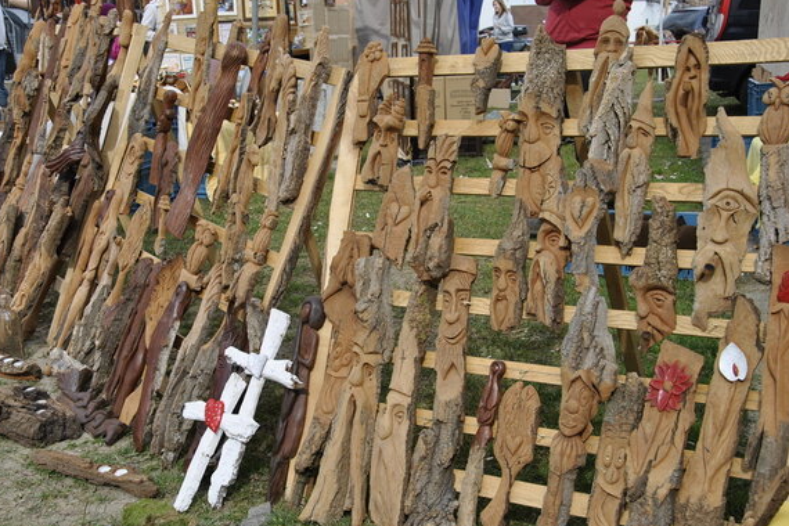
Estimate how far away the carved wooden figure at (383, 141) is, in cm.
354.9
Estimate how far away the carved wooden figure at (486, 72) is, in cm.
332.8
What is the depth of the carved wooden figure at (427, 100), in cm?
342.4
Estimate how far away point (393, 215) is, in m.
3.453
